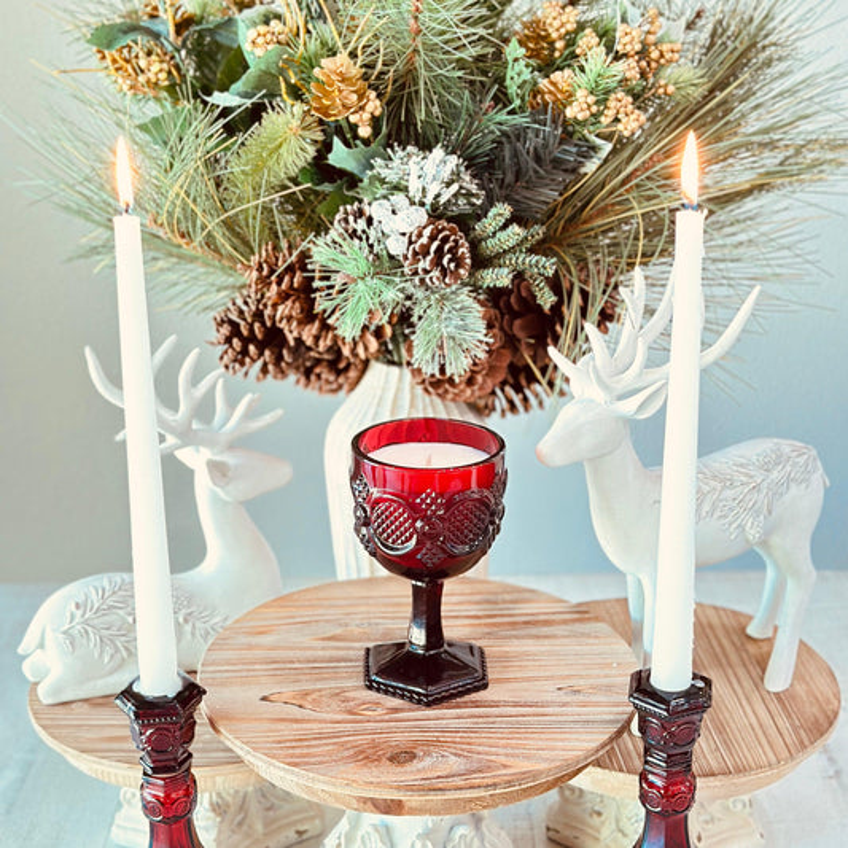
Operator: If I'm looking through this camera, how far away is the white deer figurine seen at 727,482, in millimetres? Reply in plain English.
Robot: Looks like 1126mm.
Operator: If I'm looking through this camera, how far away is the white vase, in millimetres? Reply in plain English.
Robot: Looks like 1194mm.
Operator: If I'm looking through this camera, how far away is the round wooden cake stand seen at 210,769, in millimetres? Reply in plain English.
Robot: Looks like 1062mm.
Operator: If I'm looking through this camera, how far away is the surface at 455,326, in millimetres? Reply in plain English.
Robot: Looks like 1075mm.
Operator: If I'm looking through this camera, how far away is the white taper candle seen at 680,454, in millimetres? Reply in plain English.
Robot: Looks like 855mm.
Operator: If I'm looking through this camera, how far away is the red glass goblet, in millimetres? Reply in plain English.
Robot: Looks like 938mm.
